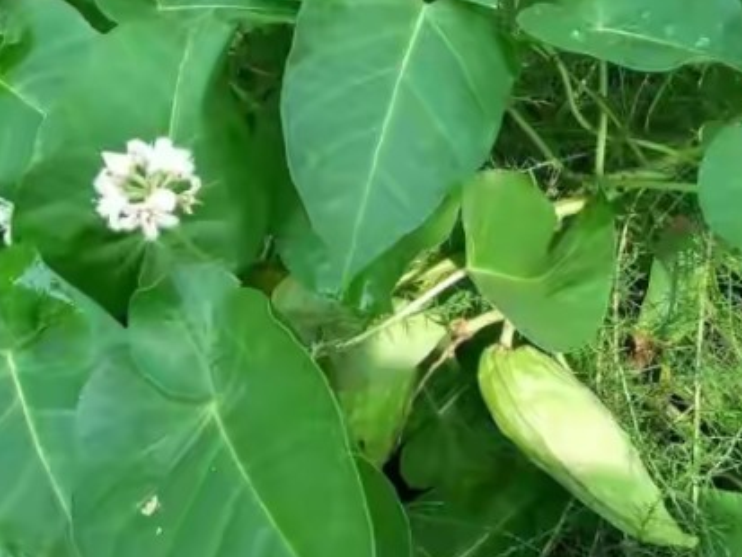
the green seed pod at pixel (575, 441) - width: 2.8 centimetres
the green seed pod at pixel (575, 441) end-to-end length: 9.1 centimetres
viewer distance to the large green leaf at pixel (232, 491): 51.8 centimetres
